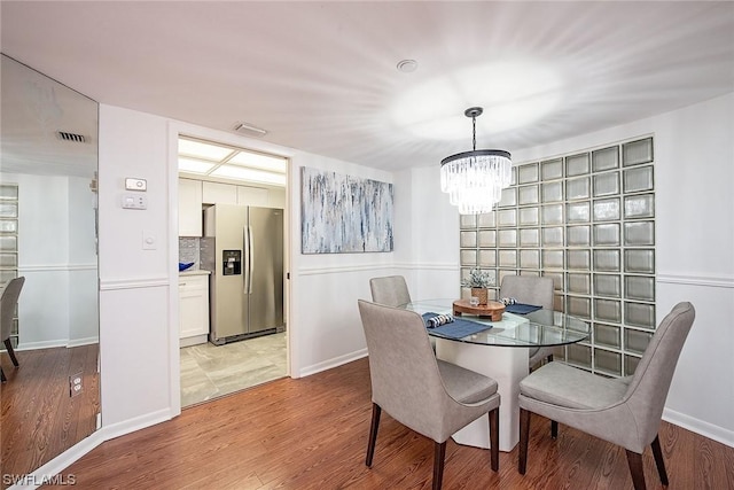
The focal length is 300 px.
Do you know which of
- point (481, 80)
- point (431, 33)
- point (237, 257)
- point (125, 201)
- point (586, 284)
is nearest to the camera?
point (431, 33)

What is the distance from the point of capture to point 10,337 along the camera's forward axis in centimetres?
156

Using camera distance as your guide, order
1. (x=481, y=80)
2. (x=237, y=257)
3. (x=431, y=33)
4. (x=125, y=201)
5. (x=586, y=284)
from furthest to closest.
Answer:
(x=237, y=257)
(x=586, y=284)
(x=125, y=201)
(x=481, y=80)
(x=431, y=33)

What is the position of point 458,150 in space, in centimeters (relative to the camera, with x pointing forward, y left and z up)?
(303, -91, 94)

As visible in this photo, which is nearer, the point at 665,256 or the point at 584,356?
the point at 665,256

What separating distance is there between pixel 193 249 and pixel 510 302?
13.8 ft

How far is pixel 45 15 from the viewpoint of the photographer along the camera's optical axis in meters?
1.23

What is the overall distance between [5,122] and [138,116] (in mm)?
737

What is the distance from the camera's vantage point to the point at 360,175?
11.6ft

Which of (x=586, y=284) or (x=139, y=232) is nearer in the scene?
(x=139, y=232)

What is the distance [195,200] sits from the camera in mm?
4078

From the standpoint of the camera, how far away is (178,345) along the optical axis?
2.27 m

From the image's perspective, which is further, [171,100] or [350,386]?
[350,386]

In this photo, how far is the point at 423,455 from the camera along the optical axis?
1.81 metres

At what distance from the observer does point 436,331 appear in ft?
6.13

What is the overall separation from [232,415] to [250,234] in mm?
2391

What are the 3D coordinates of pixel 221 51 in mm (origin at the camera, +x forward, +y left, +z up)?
(1460, 698, 932)

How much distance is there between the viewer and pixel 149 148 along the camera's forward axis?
2174 mm

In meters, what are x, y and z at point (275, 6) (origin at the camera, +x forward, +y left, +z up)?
(1.19, 0.36, 0.94)

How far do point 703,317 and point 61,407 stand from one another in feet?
13.4

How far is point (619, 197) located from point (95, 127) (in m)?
3.82

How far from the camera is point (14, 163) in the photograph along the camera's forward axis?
1520 mm

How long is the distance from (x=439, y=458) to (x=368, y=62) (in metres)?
1.97
